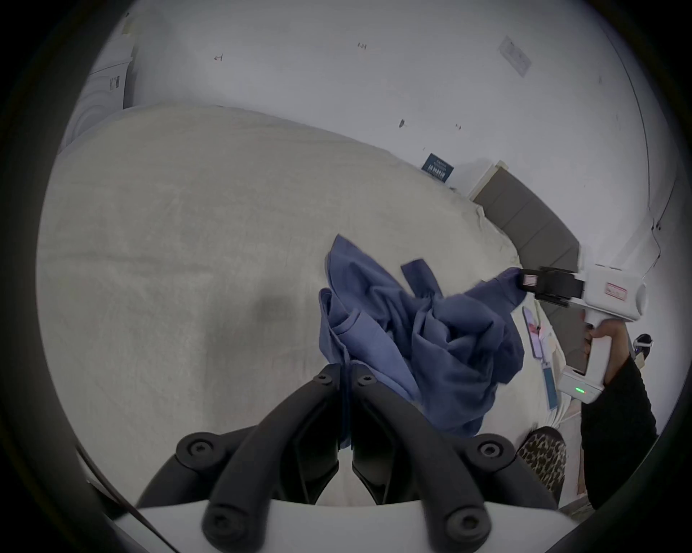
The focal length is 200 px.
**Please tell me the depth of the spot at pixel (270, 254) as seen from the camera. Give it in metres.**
0.241

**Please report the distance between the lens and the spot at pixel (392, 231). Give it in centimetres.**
38.8

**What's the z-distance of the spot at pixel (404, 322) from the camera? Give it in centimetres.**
24.3

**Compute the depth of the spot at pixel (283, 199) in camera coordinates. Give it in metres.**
0.311

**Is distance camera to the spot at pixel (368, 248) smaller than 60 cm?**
Yes.

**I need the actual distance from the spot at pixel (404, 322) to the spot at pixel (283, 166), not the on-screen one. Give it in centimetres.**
38.1

